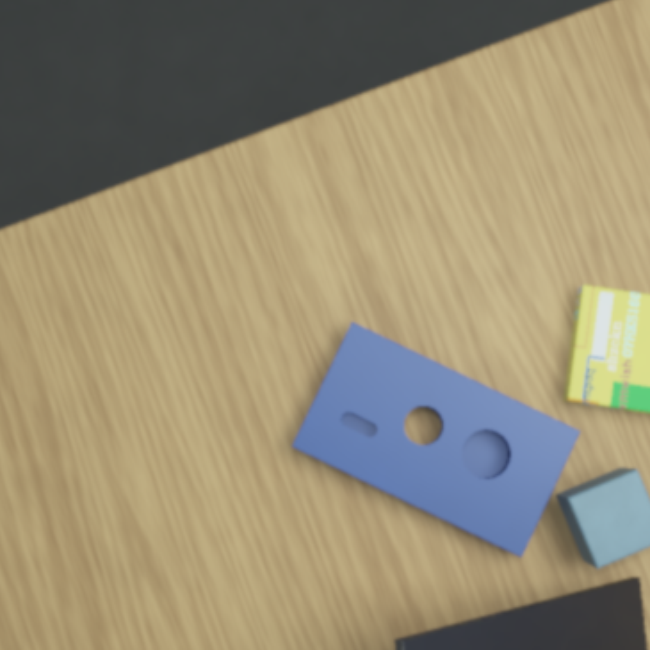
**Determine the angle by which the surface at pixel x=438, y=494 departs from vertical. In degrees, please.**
90

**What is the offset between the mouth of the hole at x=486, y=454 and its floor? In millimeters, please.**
16

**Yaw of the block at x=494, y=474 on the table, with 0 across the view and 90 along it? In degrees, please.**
26

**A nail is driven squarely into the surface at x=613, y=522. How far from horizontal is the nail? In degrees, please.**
90

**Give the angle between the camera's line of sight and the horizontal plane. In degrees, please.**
84

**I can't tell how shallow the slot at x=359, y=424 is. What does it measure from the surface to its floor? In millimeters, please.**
9

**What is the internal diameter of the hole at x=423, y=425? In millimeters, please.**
26

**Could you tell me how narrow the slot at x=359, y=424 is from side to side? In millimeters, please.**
10

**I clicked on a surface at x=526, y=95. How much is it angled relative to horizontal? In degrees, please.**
0

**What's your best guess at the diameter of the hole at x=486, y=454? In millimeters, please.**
32

